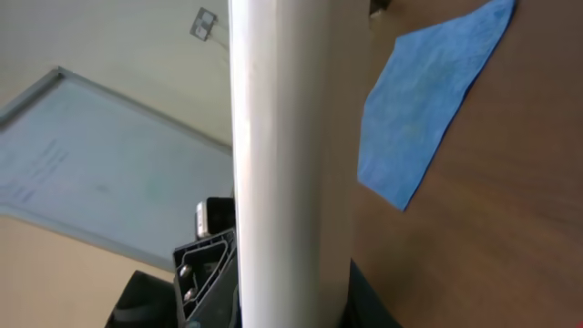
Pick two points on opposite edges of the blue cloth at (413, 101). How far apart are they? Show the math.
Actual size ≈ 30.5 cm
Edges: (367, 186), (461, 16)
Size in pixels = √((461 − 367)² + (186 − 16)²) = 194 px
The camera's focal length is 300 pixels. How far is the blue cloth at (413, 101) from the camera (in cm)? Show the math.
Depth = focal length × actual size ÷ size in pixels = 300 × 30.5 ÷ 194 = 47.2 cm
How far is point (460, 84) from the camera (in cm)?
39.8
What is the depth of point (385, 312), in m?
0.066
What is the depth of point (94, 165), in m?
1.284
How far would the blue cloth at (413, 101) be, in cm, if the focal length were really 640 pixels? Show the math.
Depth = focal length × actual size ÷ size in pixels = 640 × 30.5 ÷ 194 = 100.6 cm
